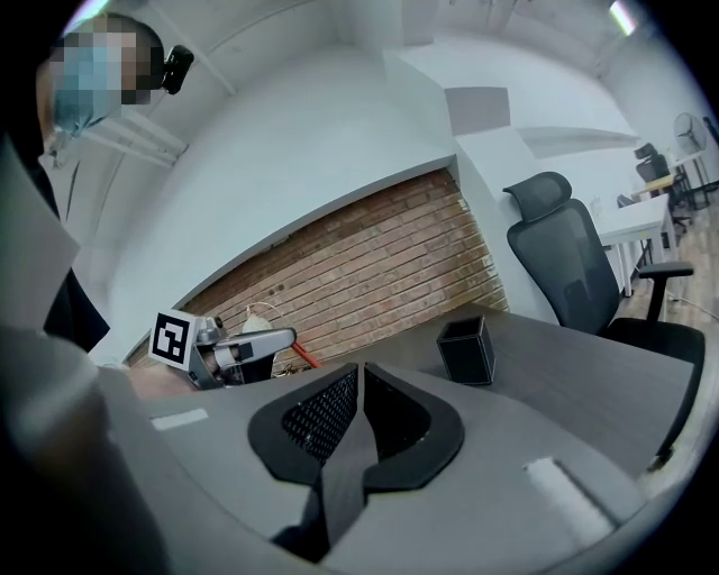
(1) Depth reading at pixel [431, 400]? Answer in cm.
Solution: About 5.8 cm
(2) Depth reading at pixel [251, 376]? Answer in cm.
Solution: About 21.0 cm
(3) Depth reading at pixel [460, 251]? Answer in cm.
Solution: About 74.2 cm
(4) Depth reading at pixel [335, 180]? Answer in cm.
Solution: About 68.0 cm
